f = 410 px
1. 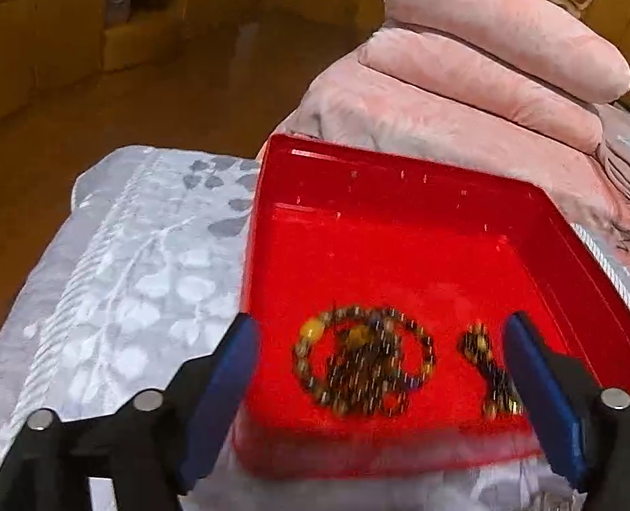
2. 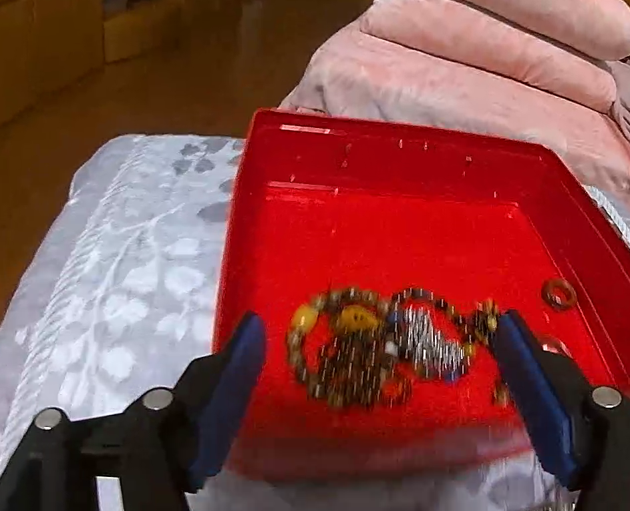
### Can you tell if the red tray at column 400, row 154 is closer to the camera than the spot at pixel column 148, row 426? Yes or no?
No

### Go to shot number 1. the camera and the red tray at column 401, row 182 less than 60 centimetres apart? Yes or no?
Yes

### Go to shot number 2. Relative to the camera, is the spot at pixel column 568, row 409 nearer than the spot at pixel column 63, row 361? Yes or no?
Yes

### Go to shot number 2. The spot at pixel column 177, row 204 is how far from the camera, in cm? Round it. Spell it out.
Thirty centimetres

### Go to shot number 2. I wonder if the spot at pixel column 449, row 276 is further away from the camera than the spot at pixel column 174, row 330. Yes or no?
Yes

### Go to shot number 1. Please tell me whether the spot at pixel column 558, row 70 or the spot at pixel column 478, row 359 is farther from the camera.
The spot at pixel column 558, row 70

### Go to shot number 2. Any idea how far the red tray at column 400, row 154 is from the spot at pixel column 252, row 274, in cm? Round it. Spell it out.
Fifteen centimetres

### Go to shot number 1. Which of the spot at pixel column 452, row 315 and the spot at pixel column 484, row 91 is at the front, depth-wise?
The spot at pixel column 452, row 315

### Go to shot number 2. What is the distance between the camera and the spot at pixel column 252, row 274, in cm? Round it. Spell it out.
Twenty-six centimetres

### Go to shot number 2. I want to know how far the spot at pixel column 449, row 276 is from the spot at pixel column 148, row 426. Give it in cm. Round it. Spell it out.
Twenty-five centimetres

